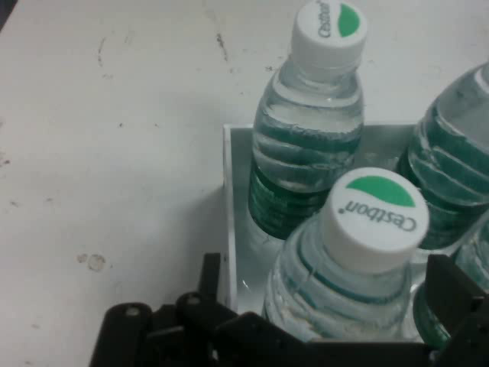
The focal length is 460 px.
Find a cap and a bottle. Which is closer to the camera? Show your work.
Cap: at (374, 212), depth ~ 15.6 cm
Bottle: at (309, 114), depth ~ 23.0 cm
Depths: 15.6 < 23.0
Closer: cap
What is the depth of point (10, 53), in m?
0.455
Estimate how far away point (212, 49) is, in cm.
47.0
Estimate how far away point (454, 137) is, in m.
0.242
